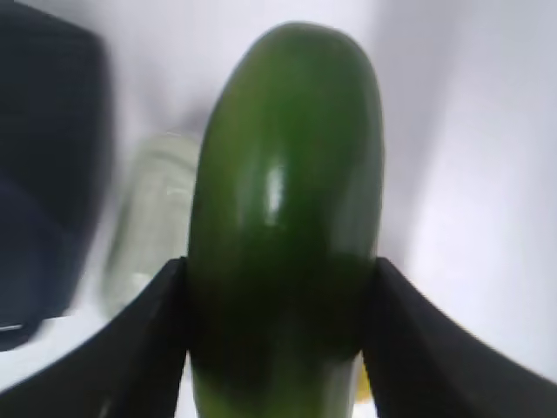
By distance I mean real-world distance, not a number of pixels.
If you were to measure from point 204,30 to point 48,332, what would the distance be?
30.6 cm

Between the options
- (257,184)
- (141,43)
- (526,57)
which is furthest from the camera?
(141,43)

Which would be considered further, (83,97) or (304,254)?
(83,97)

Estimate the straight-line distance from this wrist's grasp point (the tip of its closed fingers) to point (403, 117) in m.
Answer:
0.183

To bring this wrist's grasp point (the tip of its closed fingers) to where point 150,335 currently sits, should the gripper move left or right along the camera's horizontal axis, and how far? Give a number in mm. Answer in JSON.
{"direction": "left", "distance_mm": 23}

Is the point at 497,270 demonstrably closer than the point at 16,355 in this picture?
Yes

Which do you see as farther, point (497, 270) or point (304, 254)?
point (497, 270)

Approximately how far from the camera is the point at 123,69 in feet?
1.089

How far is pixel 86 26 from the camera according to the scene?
0.337 meters

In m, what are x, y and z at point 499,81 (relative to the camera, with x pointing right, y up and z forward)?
(0.126, 0.065, 0.249)

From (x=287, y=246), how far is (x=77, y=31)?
0.282 meters

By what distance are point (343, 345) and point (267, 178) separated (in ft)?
0.152

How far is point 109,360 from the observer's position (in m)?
0.071

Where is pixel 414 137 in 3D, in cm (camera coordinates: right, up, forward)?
(8.4, 3.5, 26.9)

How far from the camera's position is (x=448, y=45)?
25.5 centimetres

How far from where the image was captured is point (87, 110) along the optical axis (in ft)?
0.982

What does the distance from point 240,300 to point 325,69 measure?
2.10 inches

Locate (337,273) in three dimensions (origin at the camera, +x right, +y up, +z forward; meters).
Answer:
(0.012, -0.018, 0.094)

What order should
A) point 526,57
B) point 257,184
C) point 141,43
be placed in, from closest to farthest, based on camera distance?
1. point 257,184
2. point 526,57
3. point 141,43

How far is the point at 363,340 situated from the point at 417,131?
0.612ft

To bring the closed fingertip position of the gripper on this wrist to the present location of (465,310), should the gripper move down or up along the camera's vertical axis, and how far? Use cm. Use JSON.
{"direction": "down", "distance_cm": 4.9}

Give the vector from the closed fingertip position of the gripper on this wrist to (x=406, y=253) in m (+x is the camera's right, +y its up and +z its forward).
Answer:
(0.084, -0.014, 0.160)

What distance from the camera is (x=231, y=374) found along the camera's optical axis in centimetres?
10.2

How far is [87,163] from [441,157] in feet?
0.792

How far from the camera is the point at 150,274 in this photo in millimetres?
286

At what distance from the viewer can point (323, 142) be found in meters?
0.086

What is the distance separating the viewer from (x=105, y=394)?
0.200ft
